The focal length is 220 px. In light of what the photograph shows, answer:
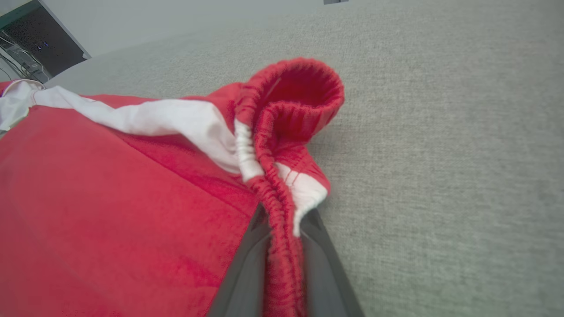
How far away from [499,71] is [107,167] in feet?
0.757

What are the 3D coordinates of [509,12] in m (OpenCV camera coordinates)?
(0.170, -0.121, 0.148)

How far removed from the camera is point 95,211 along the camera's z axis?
0.368 ft

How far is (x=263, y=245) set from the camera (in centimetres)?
7.1

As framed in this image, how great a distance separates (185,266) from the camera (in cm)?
8.7

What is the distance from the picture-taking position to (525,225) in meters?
0.072

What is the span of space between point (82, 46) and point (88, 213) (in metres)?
1.112

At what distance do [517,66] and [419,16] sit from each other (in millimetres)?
92

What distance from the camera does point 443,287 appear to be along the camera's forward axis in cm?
6.9

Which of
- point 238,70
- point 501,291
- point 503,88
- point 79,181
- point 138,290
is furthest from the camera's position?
point 238,70

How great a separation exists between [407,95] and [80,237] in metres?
0.186

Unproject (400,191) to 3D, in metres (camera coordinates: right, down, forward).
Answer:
(0.049, 0.006, 0.089)

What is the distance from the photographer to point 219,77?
17.8 centimetres

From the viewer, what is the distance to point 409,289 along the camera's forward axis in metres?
0.071

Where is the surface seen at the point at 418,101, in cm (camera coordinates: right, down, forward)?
(7.2, -3.9, 11.3)

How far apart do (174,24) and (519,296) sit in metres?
0.901

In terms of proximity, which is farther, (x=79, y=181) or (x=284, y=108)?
(x=79, y=181)

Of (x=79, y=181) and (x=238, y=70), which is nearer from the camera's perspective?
(x=79, y=181)

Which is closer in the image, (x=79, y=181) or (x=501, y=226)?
(x=501, y=226)

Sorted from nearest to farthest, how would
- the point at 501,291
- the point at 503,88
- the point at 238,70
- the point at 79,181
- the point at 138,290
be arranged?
the point at 501,291, the point at 138,290, the point at 503,88, the point at 79,181, the point at 238,70

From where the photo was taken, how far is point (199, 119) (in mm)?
93

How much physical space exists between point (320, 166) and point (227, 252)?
0.057 m

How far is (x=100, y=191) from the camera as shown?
0.119m
